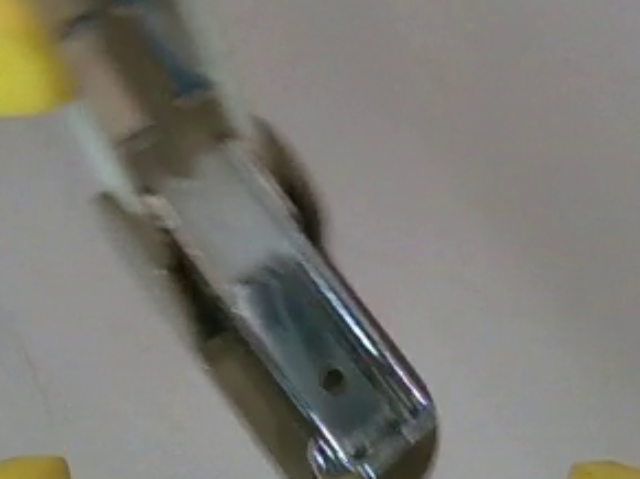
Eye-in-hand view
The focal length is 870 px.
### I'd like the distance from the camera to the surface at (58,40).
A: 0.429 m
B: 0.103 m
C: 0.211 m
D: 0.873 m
B: 0.103 m

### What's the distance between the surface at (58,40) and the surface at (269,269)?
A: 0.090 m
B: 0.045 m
B: 0.045 m

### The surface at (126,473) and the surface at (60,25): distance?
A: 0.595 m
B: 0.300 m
B: 0.300 m

